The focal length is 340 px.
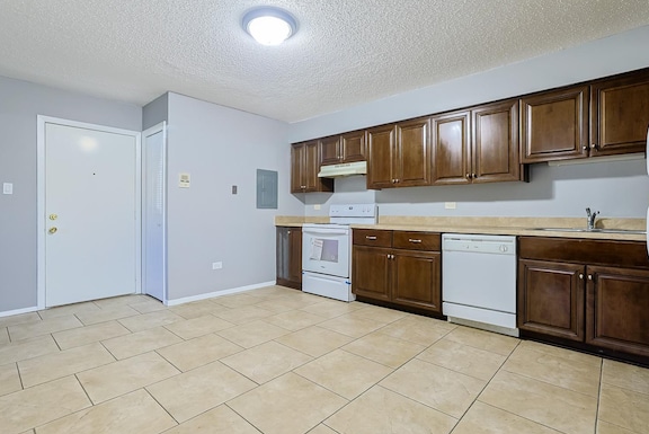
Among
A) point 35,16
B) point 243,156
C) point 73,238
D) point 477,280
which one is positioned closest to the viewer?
point 35,16

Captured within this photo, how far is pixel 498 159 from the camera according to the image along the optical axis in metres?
3.21

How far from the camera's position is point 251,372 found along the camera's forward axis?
2.22 m

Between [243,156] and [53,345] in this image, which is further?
[243,156]

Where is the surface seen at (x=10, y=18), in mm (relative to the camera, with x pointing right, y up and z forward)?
(-2216, 1400, 2323)

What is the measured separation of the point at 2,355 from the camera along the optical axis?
2.40 meters

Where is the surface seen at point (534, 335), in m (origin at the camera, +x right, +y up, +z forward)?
(1.73, -0.97, 2.83)

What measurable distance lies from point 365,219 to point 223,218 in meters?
1.83

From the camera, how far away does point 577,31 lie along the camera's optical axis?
260 cm

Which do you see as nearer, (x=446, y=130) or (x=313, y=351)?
(x=313, y=351)

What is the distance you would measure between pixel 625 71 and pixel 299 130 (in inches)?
142

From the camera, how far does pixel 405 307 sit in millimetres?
3618

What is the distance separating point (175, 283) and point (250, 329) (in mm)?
1320

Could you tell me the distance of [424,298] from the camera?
3382 millimetres

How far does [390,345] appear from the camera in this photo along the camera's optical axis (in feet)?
8.88

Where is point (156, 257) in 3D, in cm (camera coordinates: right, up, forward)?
(-202, -49, 399)

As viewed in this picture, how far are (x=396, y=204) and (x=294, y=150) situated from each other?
1.81 m

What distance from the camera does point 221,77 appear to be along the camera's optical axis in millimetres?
3377

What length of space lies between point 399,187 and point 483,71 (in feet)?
4.75

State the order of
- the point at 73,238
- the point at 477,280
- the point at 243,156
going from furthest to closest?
the point at 243,156 > the point at 73,238 > the point at 477,280

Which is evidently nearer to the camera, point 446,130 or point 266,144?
point 446,130

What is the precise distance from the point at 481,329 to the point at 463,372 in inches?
38.1

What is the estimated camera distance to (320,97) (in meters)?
4.05
